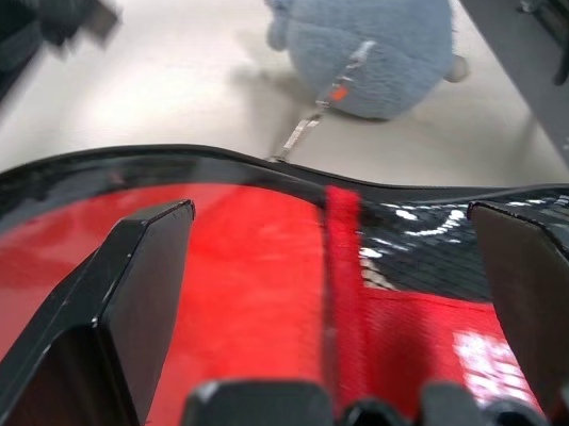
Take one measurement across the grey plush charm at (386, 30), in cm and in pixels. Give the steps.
Physical size: about 8.2 cm
Endpoints: (296, 68), (448, 5)
Apparent size = sqrt((448 - 296)^2 + (68 - 5)^2) = 165 px
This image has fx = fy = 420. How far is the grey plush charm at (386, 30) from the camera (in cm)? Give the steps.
Distance = focal length * physical size / apparent size = 420 * 8.2 / 165 = 20.9 cm
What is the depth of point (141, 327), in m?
0.069
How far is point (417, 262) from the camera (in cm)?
15.2
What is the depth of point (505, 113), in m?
0.256
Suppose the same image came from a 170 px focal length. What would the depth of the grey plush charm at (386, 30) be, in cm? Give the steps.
Distance = focal length * physical size / apparent size = 170 * 8.2 / 165 = 8.4 cm
